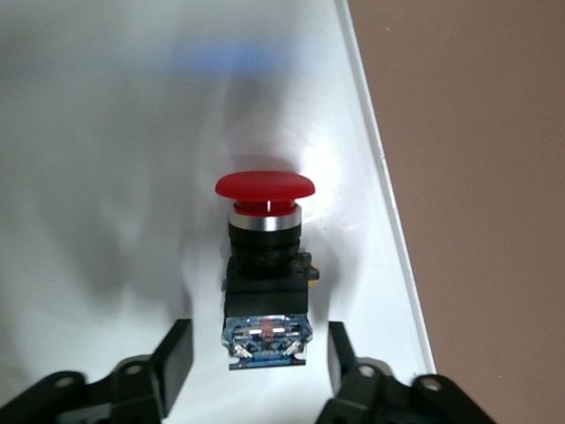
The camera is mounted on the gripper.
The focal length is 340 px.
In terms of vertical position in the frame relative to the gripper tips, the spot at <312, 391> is further down.
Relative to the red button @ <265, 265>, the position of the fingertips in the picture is lower.
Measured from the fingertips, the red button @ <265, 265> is 3.8 centimetres away.
